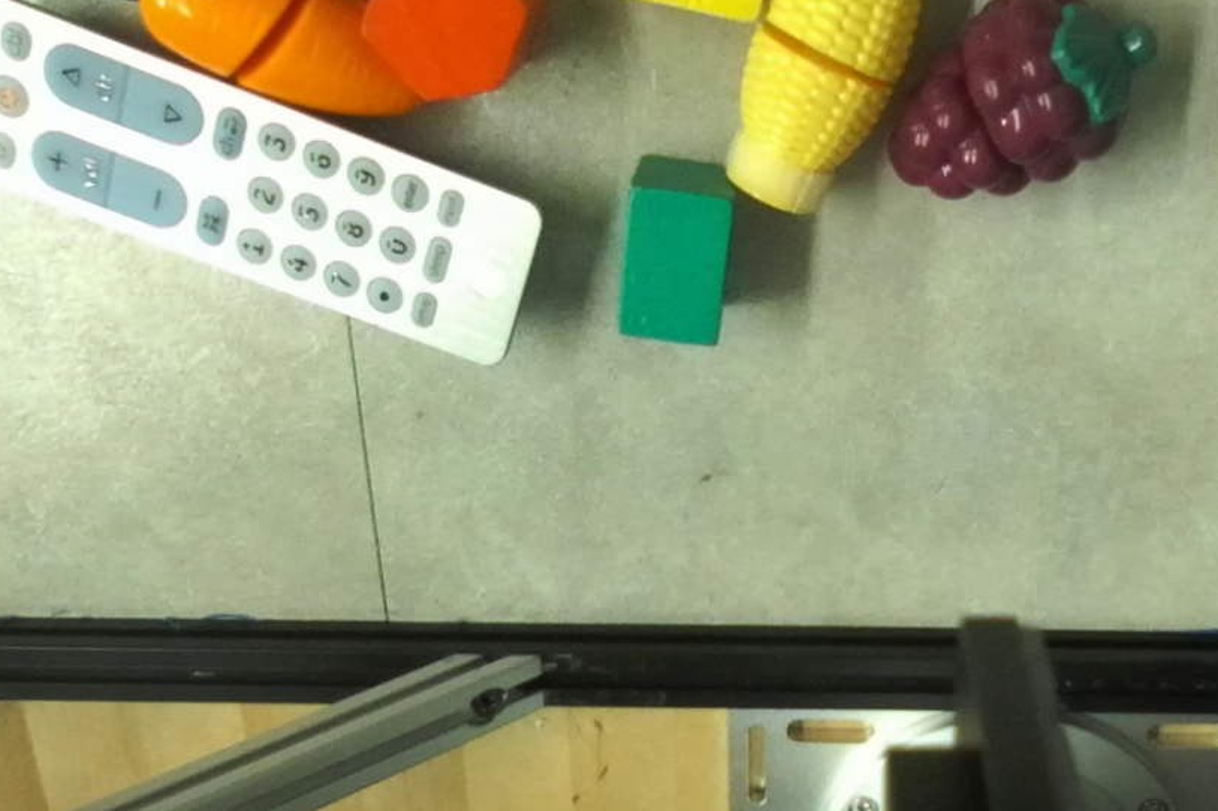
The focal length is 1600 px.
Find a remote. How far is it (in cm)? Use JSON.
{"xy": [108, 133], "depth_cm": 41.7}
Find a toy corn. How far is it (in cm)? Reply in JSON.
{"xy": [826, 62], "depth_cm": 39.2}
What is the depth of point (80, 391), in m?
0.474
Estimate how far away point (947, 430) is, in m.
0.479
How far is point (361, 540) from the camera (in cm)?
49.7
